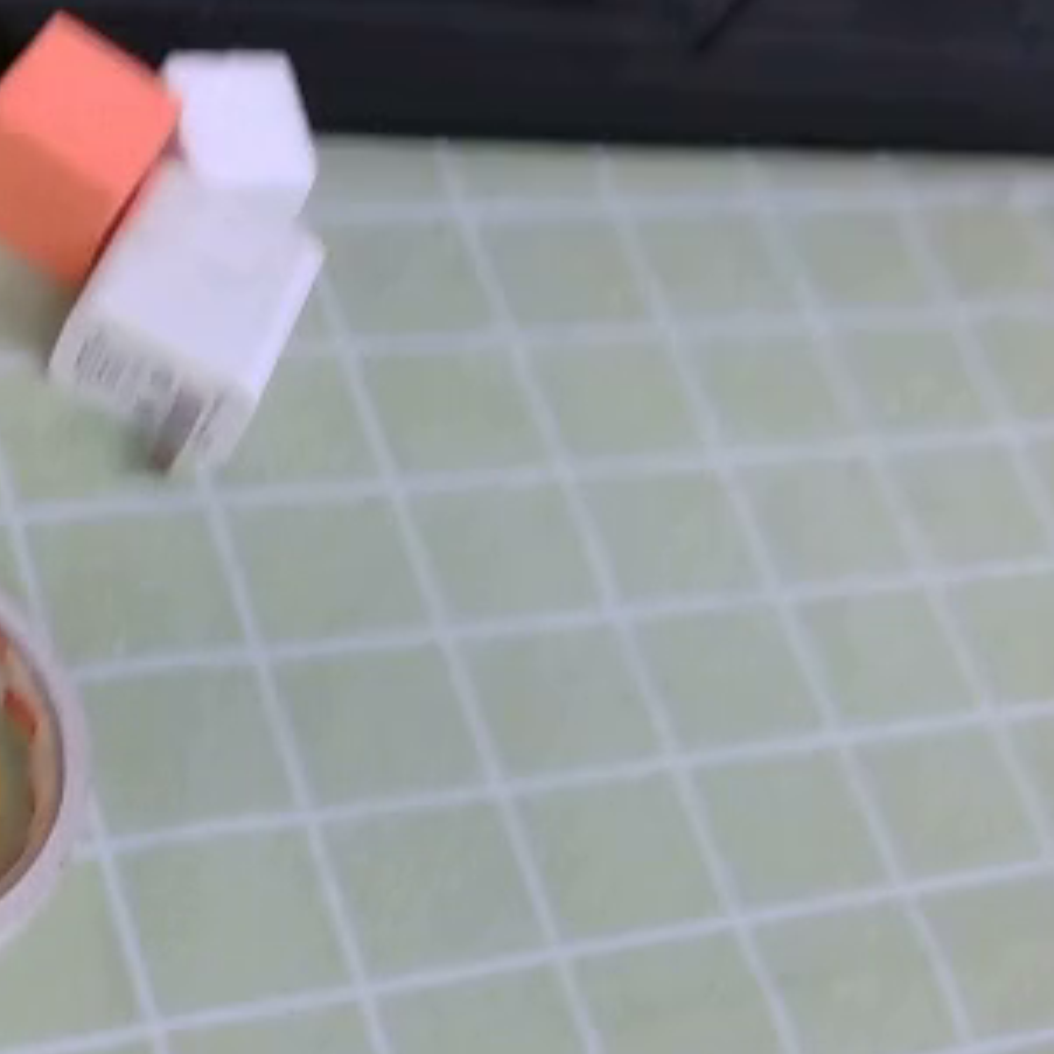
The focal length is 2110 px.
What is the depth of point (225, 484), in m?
0.49
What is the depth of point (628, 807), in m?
0.49
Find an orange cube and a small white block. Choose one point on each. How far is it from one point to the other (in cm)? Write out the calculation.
Orange cube: pixel (78, 124), depth ≈ 47.9 cm
Small white block: pixel (176, 327), depth ≈ 47.0 cm
Gap in the image plane ≈ 5.2 cm
Depth gap = 47.9 - 47.0 = 0.9 cm
Total distance = √(gap in the image plane² + depth gap²) = √(5.2² + 0.9²) = 5.3 cm
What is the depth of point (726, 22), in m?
0.58
